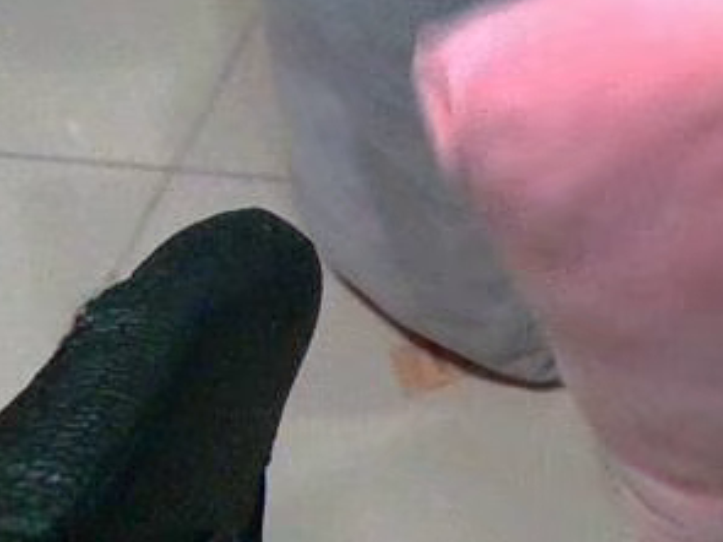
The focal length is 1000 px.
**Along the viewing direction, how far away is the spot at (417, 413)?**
692 mm

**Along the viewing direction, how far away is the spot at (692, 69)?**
336 mm

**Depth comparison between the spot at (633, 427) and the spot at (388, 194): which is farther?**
the spot at (388, 194)

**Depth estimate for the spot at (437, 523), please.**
648 mm

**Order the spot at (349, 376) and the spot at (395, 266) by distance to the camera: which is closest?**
the spot at (395, 266)

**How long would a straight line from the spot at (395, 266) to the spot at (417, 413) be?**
119 mm

